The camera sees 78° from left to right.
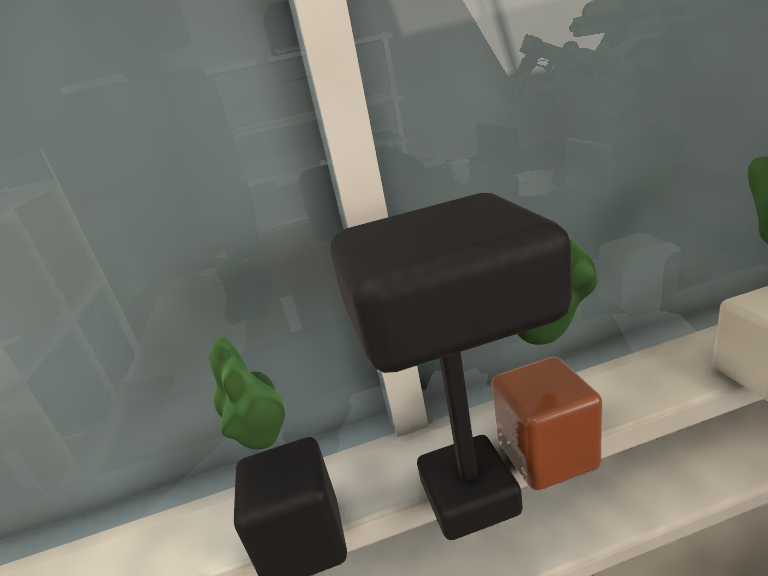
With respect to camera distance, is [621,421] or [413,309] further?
[621,421]

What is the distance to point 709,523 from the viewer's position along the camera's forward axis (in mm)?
640

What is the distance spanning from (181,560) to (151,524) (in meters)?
0.091

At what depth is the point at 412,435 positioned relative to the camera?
704 millimetres

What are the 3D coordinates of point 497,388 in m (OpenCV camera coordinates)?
(0.143, 0.126, 0.592)

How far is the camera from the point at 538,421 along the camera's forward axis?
528 mm

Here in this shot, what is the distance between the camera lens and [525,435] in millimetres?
541

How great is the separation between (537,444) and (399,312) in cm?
30.1

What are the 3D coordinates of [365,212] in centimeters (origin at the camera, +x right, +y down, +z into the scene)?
(-2.2, -9.0, 55.9)

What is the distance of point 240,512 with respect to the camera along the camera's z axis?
0.487 metres

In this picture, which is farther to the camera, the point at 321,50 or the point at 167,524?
the point at 167,524

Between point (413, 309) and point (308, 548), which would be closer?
point (413, 309)

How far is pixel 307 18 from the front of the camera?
467 millimetres

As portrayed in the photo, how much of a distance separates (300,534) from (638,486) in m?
0.492

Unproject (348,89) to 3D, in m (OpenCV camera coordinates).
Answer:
(-0.038, -0.211, 0.502)

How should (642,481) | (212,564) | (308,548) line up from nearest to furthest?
(308,548)
(212,564)
(642,481)

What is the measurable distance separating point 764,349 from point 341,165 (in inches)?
23.17

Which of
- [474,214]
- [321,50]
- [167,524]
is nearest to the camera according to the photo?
[474,214]

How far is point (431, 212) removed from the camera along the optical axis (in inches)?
17.37

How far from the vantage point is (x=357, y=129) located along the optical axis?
1.706 feet

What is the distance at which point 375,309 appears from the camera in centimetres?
34.1

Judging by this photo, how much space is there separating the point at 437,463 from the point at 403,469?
83 millimetres

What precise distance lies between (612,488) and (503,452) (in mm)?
188
